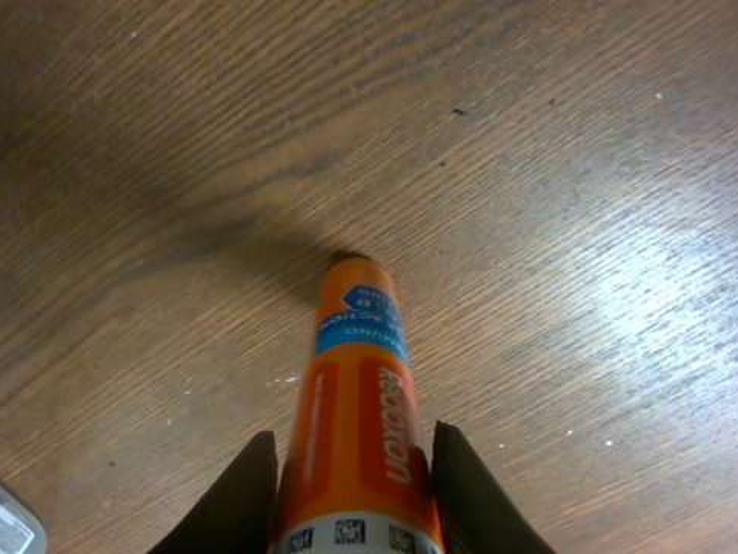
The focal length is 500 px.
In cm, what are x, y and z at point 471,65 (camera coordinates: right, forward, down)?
(3.4, 16.7, -7.0)

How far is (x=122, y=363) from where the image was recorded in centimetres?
19.5

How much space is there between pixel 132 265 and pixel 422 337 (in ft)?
0.37

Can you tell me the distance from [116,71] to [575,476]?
9.48 inches

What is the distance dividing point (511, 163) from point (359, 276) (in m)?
0.07

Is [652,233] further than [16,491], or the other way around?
[16,491]

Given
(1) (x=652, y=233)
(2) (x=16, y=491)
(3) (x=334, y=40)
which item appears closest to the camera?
(3) (x=334, y=40)

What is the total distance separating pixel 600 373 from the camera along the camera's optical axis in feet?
0.67

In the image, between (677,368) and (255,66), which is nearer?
(255,66)

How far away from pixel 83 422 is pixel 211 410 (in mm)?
56

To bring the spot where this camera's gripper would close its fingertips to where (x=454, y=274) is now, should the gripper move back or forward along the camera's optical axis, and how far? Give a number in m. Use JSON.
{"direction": "forward", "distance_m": 0.095}

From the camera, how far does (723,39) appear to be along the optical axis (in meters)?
0.17

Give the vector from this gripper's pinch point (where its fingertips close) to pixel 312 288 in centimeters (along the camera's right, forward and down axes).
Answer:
(-1.5, 9.4, -3.0)

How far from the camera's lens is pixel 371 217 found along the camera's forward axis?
0.595ft

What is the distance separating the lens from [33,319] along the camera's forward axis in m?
0.19

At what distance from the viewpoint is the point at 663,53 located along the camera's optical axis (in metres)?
0.17

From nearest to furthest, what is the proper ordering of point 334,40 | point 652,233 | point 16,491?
point 334,40
point 652,233
point 16,491

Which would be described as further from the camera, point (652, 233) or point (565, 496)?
point (565, 496)

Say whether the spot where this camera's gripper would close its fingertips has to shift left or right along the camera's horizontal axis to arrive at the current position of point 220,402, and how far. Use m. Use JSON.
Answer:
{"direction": "left", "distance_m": 0.055}

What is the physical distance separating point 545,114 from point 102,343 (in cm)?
18.6

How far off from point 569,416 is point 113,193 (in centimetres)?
19.9

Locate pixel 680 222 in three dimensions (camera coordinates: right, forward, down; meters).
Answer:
(0.112, 0.187, -0.020)

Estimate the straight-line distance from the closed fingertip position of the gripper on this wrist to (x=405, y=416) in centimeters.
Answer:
1.6

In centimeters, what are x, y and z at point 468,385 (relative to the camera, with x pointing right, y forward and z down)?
(4.0, 20.4, 4.4)

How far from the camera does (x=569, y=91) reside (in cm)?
17.1

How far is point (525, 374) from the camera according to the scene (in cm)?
20.4

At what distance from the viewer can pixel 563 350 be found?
7.92 inches
